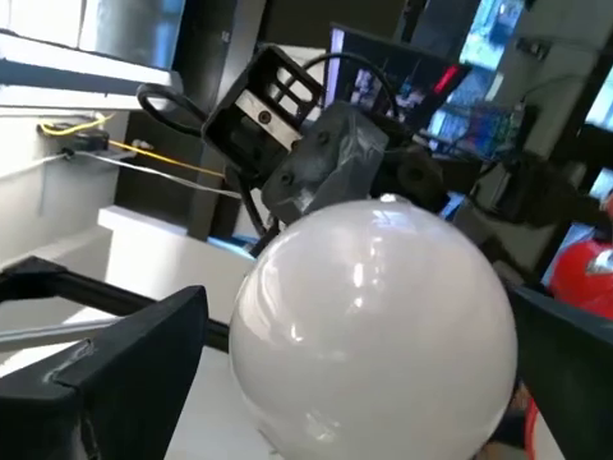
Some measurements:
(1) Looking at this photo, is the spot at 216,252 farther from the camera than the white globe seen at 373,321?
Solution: Yep
